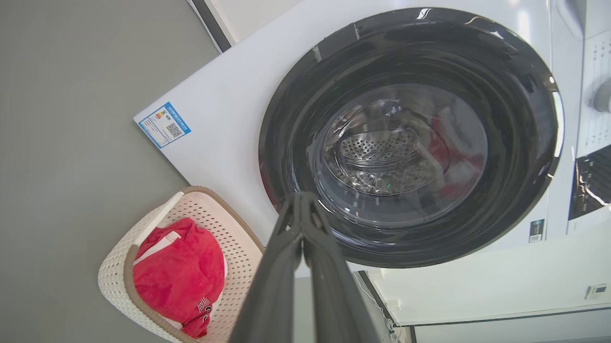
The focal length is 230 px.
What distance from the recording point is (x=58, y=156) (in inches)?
13.42

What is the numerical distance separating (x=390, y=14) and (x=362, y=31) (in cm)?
3.8

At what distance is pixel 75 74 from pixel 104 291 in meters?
0.372

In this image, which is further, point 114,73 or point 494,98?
point 114,73

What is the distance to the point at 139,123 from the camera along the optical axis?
1.472ft

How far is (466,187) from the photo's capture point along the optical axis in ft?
1.319

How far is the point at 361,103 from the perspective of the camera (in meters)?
0.379

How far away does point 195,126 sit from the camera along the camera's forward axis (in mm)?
420

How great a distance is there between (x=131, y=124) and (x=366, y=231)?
52.2 cm

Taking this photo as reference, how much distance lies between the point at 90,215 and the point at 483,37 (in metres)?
0.612

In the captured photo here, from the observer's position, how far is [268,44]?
1.084 feet

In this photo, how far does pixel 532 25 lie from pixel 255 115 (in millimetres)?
398

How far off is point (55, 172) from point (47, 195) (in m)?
0.037

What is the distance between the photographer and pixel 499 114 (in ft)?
1.077

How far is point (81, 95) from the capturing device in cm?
39.3

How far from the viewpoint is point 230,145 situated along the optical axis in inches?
16.75

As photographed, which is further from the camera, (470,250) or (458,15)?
(470,250)

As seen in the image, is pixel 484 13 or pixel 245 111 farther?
pixel 245 111

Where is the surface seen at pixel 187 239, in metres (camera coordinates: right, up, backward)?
(-0.211, -0.138, -0.422)

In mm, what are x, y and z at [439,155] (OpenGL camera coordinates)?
(237, 17, -401)

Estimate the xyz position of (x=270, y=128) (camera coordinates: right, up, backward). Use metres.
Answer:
(-0.054, 0.061, -0.387)
